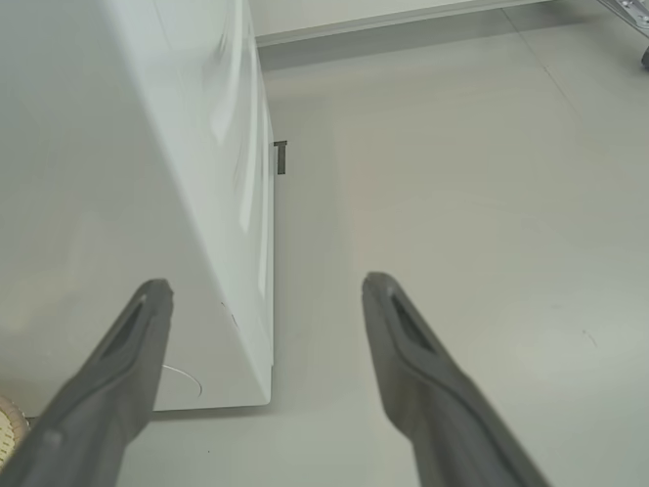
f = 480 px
**Question:** Please report the distance between the lens and the surface at x=45, y=188.
**Answer:** roughly 232 mm

**Question:** the camera and the surface at x=383, y=469 less than 1000 mm apart?
**Answer:** yep

**Question:** The surface at x=279, y=348 further away than the surface at x=0, y=390?
**Answer:** yep

**Question:** I'm trying to figure out if the surface at x=558, y=350 or the surface at x=21, y=354 is closer to the camera. Which?
**Answer:** the surface at x=21, y=354

**Question:** how far between the surface at x=45, y=188 and the surface at x=279, y=348
**Answer:** roughly 326 mm

**Question:** The surface at x=558, y=350 is how far from the surface at x=383, y=469?
**Answer:** roughly 210 mm

**Question:** Range to the surface at x=211, y=357?
**Answer:** roughly 373 mm

**Question:** What's the length of the vector from the surface at x=0, y=390 to the surface at x=211, y=357?
**Answer:** roughly 206 mm

